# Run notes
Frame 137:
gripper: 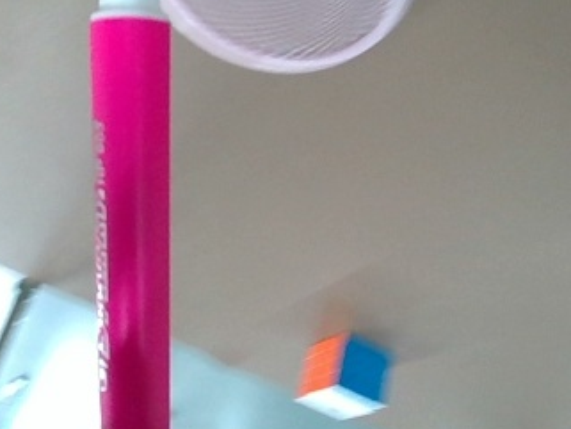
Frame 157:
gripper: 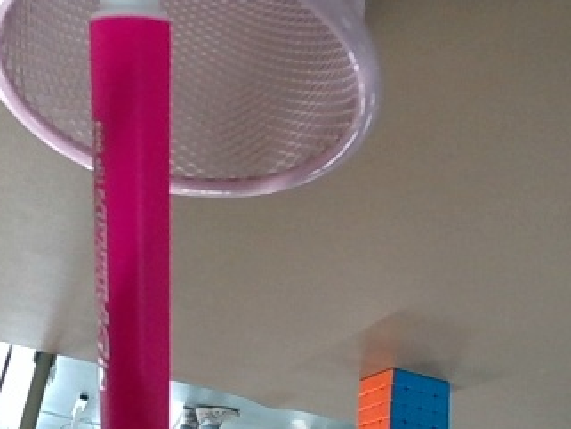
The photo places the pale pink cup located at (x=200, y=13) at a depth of 7.3 inches.
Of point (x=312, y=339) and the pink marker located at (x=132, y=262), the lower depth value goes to the pink marker located at (x=132, y=262).
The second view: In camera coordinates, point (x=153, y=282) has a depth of 4.8 inches.
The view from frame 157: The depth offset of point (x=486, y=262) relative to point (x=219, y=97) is 9.1 inches.
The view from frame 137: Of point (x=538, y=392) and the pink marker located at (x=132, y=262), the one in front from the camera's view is the pink marker located at (x=132, y=262).
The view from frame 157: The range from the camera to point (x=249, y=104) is 7.3 inches.
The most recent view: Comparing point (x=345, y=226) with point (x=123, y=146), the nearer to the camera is point (x=123, y=146).
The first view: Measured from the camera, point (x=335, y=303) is 25.3 inches away.
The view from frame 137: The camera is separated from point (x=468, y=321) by 24.3 inches.
